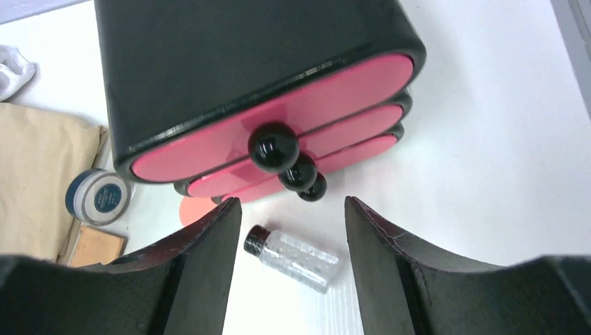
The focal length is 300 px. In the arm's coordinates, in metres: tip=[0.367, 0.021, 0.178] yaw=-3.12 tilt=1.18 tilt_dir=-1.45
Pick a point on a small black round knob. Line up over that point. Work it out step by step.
Small black round knob: at (274, 146)
Where the gripper would land: (331, 229)
Offset right in the image ≈ -0.012 m
Offset up in the image ≈ 0.034 m
Image right, in the arm's axes = (cos(yaw), sin(yaw)) = (cos(-3.12), sin(-3.12)) = (-1.000, -0.022)
Image up, in the arm's axes = (-sin(yaw), cos(yaw)) = (0.022, -1.000)
Move = offset right · image right + offset up · image up = -0.012 · (-1.000, -0.022) + 0.034 · (0.022, -1.000) = (0.013, -0.034) m
Goal = tip + move = (0.367, 0.021) + (0.013, -0.034) = (0.380, -0.013) m
Length of the move = √(0.013² + (-0.034)²) = 0.036 m
Already lined up (within 0.02 m)? 0.036 ≥ 0.02, so no
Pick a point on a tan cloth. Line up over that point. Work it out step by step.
Tan cloth: at (50, 142)
Where the gripper would land: (331, 229)
Offset right in the image ≈ -0.365 m
Offset up in the image ≈ 0.118 m
Image right, in the arm's axes = (cos(yaw), sin(yaw)) = (cos(-3.12), sin(-3.12)) = (-1.000, -0.022)
Image up, in the arm's axes = (-sin(yaw), cos(yaw)) = (0.022, -1.000)
Move = offset right · image right + offset up · image up = -0.365 · (-1.000, -0.022) + 0.118 · (0.022, -1.000) = (0.368, -0.110) m
Goal = tip + move = (0.367, 0.021) + (0.368, -0.110) = (0.735, -0.089) m
Length of the move = √(0.368² + (-0.110)²) = 0.384 m
Already lined up (within 0.02 m)? 0.384 ≥ 0.02, so no
